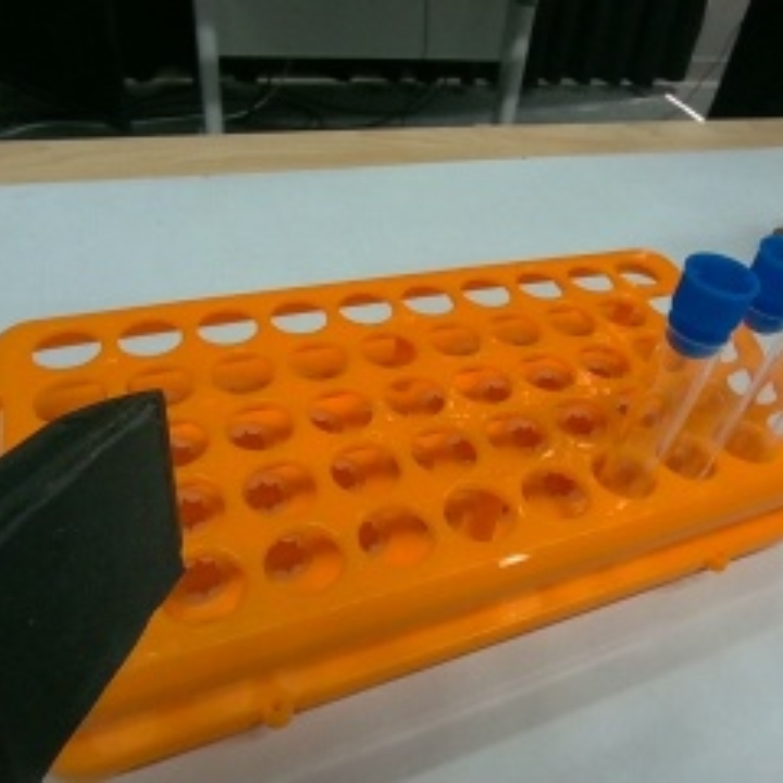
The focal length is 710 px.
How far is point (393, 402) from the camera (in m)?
0.211
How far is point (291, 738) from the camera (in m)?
0.180
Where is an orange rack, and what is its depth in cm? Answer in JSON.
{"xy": [396, 406], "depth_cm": 21.0}
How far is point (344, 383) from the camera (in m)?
0.208
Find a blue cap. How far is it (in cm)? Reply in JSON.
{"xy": [719, 285], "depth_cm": 15.4}
